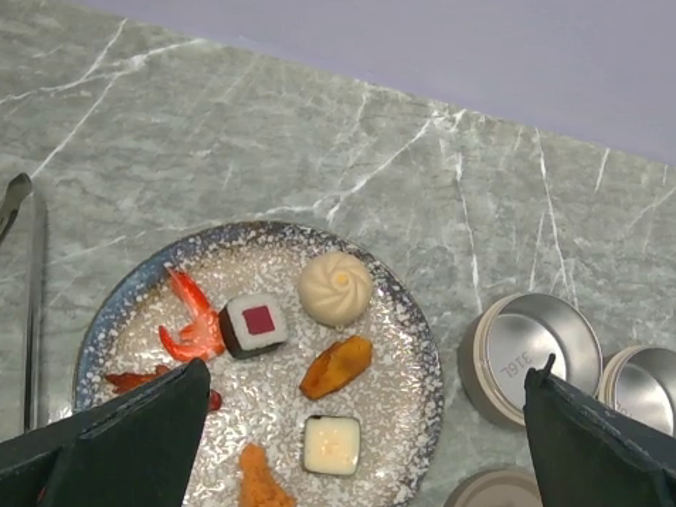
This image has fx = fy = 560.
The sideways direction that takes the gripper toward the speckled plate located at 241,258 is left.
Direction to move the gripper sideways, away from the white dumpling: right.
